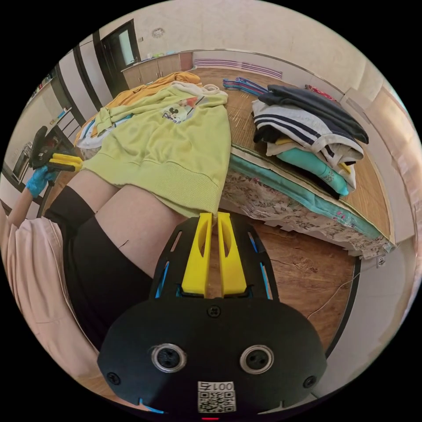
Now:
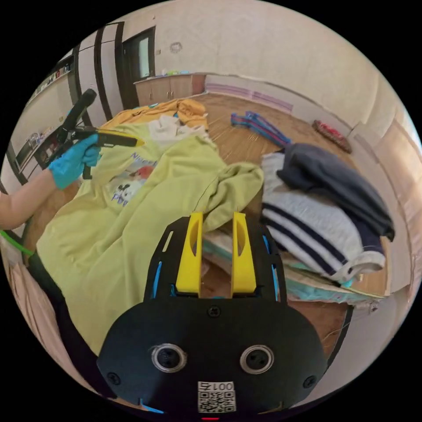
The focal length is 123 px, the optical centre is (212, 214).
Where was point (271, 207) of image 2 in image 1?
[259, 116]
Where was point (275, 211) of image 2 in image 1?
[261, 116]
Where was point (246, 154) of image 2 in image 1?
[239, 105]
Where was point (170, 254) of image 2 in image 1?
on the gripper
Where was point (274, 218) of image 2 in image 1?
[261, 119]
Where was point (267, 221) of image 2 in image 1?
[257, 122]
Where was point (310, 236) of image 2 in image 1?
[285, 120]
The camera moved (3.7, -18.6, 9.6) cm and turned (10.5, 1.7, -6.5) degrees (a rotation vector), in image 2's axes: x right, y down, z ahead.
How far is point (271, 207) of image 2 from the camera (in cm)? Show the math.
In image 1: (259, 116)
Lens distortion: too large to triangulate
Depth by eye ~ 21.0 cm
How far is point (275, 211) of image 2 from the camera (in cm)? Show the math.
In image 1: (261, 116)
Lens distortion: too large to triangulate
Depth by eye ~ 19.9 cm
